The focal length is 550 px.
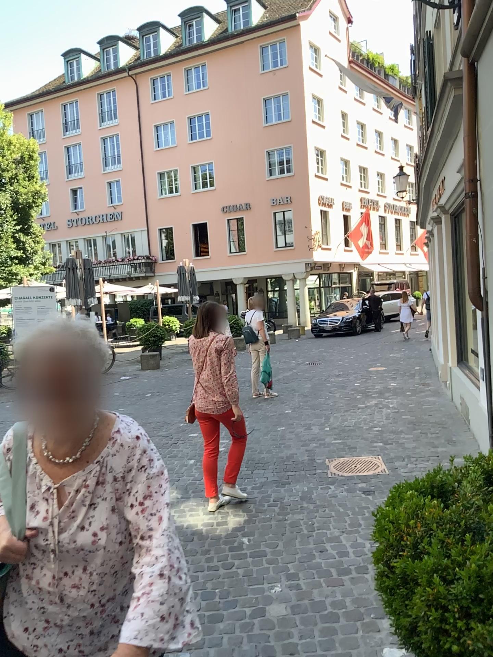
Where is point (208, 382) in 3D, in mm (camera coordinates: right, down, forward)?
(-300, 424, 4164)

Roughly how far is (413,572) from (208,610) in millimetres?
1970

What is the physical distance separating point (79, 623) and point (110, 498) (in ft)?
1.02

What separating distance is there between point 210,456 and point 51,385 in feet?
10.4

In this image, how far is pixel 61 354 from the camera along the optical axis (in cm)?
124

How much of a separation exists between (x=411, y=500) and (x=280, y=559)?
2137 millimetres

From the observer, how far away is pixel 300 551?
11.0 ft

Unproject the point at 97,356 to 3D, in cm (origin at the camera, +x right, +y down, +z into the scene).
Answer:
(-36, 7, 133)

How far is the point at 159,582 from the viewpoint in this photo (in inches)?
50.1

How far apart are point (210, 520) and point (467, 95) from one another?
386cm

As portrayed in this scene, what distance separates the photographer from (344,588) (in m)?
2.90

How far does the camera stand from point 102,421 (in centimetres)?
137

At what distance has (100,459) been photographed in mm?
1324

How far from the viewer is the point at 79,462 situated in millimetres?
1327

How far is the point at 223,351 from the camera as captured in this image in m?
4.16

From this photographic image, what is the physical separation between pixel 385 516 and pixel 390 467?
349cm

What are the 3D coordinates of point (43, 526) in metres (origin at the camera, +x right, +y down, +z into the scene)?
(-0.49, 0.48, 1.32)

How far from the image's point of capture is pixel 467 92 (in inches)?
171
